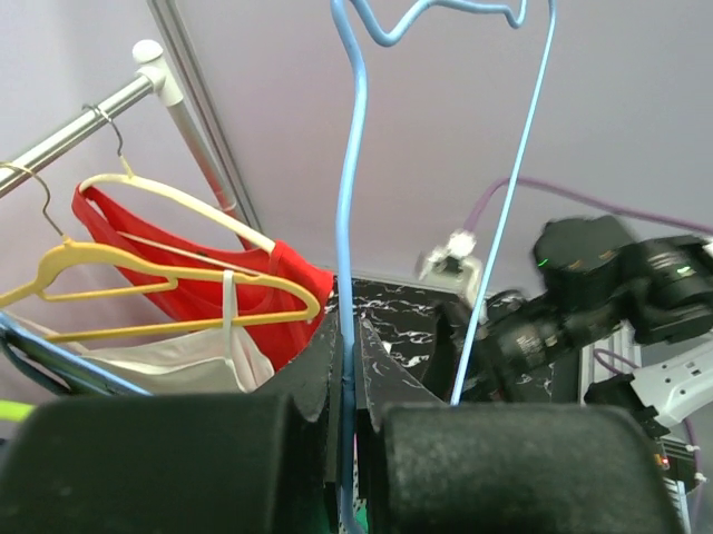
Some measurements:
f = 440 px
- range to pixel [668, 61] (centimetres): 53.6
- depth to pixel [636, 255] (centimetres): 32.7
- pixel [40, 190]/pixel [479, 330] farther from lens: pixel [40, 190]
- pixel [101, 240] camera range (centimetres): 58.3
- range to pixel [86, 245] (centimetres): 39.2
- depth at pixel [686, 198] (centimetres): 65.2
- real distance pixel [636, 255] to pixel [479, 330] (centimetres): 13.2
